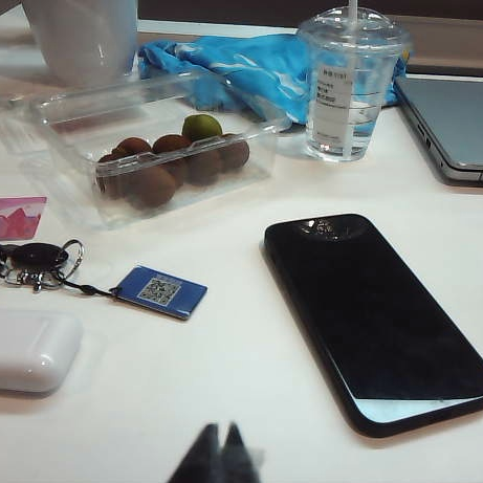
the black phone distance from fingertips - 190 mm.
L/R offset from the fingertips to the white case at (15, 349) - 110 mm left.
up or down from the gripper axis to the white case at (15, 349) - Down.
